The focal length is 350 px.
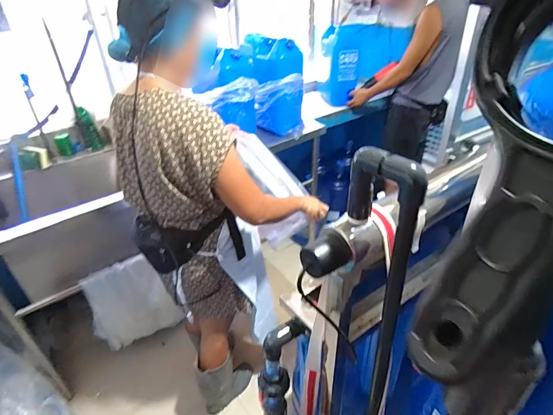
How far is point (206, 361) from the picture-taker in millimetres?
1202

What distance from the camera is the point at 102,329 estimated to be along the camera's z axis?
1400 mm

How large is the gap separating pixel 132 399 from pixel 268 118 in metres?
1.34

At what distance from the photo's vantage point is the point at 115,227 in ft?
4.59

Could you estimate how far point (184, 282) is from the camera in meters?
1.00

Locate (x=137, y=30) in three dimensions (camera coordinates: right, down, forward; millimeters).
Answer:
(-288, -367, 717)

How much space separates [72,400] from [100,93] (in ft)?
4.36

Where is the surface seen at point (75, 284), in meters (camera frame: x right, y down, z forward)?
(-0.755, 0.288, 1.299)

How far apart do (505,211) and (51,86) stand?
1.71m

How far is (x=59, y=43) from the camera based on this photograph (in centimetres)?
138.1

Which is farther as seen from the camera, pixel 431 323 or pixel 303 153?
pixel 303 153

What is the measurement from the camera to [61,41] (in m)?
1.38

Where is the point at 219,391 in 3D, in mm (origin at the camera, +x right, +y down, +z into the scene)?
(-215, 690, 1293)

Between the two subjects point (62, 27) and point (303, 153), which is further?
point (303, 153)

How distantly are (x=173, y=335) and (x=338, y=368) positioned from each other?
1.17 m

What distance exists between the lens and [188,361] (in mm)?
1579

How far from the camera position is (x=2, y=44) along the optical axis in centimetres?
139.0

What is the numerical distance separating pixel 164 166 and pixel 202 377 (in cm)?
82.7

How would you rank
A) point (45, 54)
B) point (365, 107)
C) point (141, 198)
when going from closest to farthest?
point (141, 198)
point (45, 54)
point (365, 107)

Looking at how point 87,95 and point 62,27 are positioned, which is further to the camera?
point 87,95

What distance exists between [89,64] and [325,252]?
157.2 cm

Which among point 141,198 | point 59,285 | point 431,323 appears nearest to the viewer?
point 431,323

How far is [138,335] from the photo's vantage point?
1.47 metres
